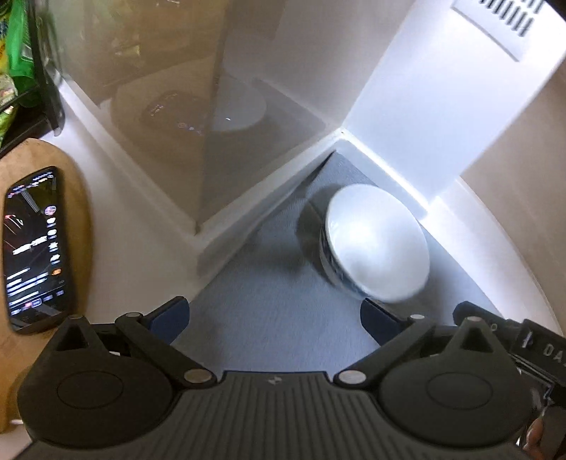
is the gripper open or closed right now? open
How much farther from the viewer is the surface at [319, 217] than the surface at [87, 287]? 9 centimeters
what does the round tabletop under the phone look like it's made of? wood, by the look of it
Which is nearer in depth, the surface at [363, 409] or the surface at [232, 337]? the surface at [363, 409]
Estimate depth: the surface at [220, 396]. 5 centimeters
please estimate depth for the grey mat seen at [269, 318] 20 centimeters
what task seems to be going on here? probably reaching for the white cylinder
